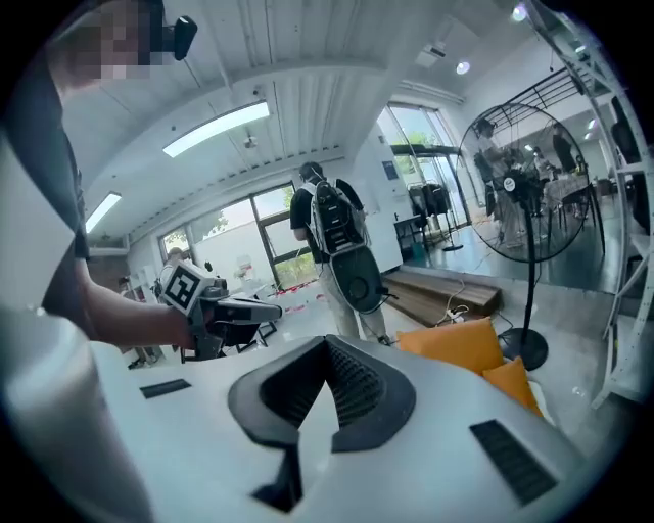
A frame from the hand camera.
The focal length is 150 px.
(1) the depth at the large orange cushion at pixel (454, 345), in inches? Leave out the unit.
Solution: 20.9
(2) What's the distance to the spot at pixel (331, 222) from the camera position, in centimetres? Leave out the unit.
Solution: 102.0
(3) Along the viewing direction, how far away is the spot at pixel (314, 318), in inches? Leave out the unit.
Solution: 95.6
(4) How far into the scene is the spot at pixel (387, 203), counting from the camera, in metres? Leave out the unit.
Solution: 3.183
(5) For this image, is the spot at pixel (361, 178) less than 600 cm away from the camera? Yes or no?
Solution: yes
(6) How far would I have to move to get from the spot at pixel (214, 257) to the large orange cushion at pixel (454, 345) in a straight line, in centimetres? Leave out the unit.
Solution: 403.8
